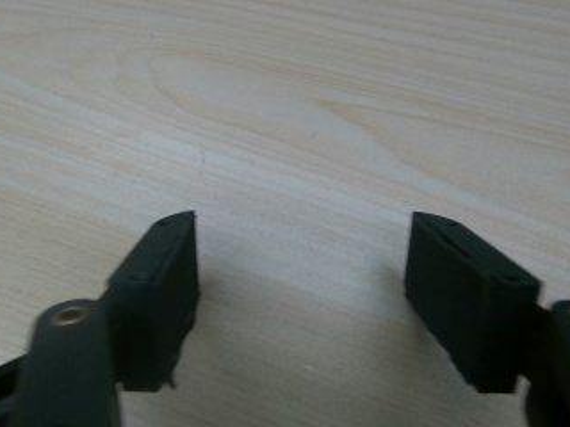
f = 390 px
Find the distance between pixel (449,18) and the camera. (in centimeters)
Around 16.7cm.
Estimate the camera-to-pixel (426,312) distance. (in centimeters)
Close to 8.4cm.
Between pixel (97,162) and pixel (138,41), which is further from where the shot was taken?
Looks like pixel (138,41).
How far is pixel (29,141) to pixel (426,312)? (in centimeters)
13.8cm or so.
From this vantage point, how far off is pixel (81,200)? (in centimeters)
About 12.0cm from the camera.
